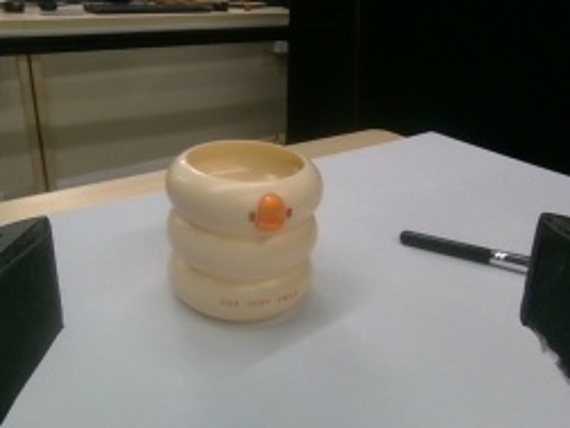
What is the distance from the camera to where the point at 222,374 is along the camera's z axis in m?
0.283

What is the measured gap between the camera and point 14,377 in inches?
2.86

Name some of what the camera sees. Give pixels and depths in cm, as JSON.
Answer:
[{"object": "makeup brush", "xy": [462, 250], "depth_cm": 42.2}, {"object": "cup", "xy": [243, 229], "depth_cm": 28.7}]

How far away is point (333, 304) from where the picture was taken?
35.3 centimetres

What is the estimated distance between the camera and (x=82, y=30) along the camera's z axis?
1.065m

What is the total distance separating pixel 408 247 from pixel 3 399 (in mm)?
394

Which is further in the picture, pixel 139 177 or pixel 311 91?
pixel 311 91

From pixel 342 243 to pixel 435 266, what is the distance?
0.252 feet

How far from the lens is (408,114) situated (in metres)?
1.477

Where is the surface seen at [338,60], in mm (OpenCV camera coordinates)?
(162, -480, 1536)

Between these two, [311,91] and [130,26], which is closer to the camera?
[130,26]

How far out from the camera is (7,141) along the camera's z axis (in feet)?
4.432

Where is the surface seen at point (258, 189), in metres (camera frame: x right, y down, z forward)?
(-0.016, -0.014, 0.285)

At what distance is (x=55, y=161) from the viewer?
148.3 cm

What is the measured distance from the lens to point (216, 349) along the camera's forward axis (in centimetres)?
30.0

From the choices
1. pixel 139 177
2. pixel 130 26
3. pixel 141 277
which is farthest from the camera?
pixel 130 26

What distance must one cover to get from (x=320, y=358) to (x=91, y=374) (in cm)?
13.4

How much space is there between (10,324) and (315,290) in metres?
0.305
